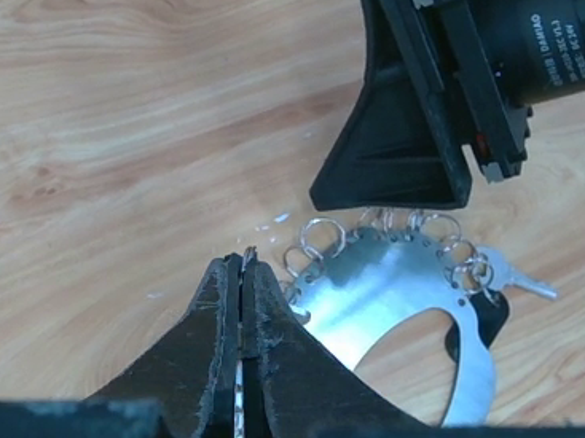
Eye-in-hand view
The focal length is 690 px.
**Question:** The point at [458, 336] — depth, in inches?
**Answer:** 14.6 in.

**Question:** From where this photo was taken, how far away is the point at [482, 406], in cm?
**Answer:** 36.0 cm.

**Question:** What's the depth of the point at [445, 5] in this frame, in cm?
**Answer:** 24.6 cm.

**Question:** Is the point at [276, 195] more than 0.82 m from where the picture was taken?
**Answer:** No.

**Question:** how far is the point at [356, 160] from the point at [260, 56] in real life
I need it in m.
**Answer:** 0.123 m.

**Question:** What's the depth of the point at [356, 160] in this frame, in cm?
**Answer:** 31.0 cm.

